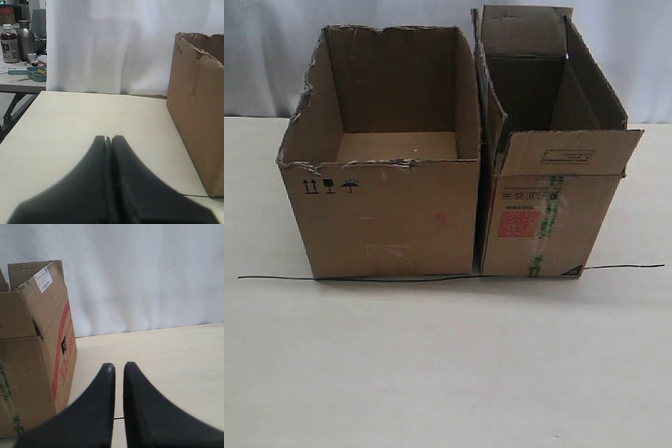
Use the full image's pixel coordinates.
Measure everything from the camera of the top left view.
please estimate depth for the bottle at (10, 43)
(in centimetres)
98.7 cm
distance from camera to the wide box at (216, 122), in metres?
0.355 m
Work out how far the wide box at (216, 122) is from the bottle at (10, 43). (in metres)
0.910 m
